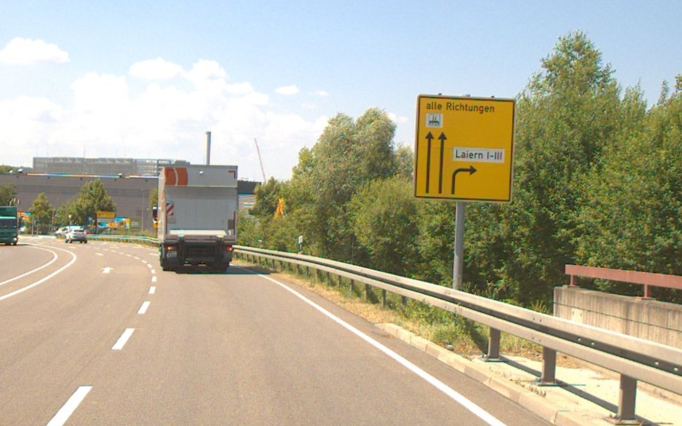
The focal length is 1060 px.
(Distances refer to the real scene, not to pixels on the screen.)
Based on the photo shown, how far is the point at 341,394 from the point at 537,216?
25346 mm

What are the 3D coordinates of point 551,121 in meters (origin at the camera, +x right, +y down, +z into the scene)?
(6.85, -2.83, 35.05)

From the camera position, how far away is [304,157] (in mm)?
72361

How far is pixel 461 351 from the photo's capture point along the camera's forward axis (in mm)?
13723

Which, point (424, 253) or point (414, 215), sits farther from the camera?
point (414, 215)

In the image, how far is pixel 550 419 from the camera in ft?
28.8

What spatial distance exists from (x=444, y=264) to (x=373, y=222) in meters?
12.2

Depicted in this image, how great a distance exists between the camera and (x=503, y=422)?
28.3 feet

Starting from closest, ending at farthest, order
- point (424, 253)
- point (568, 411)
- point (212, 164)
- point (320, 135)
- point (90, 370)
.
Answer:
point (568, 411) < point (90, 370) < point (212, 164) < point (424, 253) < point (320, 135)

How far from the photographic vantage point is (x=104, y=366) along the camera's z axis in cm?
1171

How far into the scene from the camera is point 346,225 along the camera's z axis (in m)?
67.9

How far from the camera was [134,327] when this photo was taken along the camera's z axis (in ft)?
53.2

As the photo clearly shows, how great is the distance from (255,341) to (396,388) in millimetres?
4443

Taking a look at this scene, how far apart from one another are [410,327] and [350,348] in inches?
68.1

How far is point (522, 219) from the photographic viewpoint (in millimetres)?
35187

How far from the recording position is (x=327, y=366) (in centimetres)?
1193

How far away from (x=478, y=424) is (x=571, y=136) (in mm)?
27685

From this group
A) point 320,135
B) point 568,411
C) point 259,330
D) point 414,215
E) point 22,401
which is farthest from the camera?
point 320,135

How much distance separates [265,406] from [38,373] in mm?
3086

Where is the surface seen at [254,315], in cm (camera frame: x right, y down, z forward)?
(-156, 176, 1882)

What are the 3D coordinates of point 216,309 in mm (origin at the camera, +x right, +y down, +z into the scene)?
(-2414, 1779, 20334)

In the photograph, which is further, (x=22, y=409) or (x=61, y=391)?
(x=61, y=391)

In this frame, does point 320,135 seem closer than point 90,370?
No
